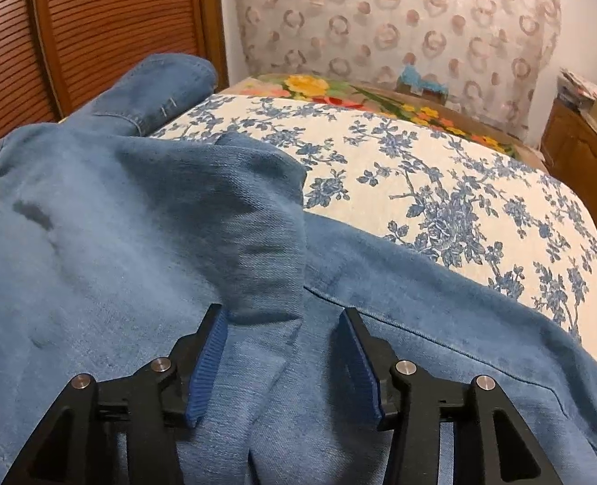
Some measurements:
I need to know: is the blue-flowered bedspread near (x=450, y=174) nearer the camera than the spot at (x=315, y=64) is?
yes
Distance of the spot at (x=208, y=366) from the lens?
It's 8.2cm away.
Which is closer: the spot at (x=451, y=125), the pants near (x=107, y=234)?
Closer: the pants near (x=107, y=234)
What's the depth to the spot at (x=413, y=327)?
It's 11.9cm away.
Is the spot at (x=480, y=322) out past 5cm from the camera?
yes
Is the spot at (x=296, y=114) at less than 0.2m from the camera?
no
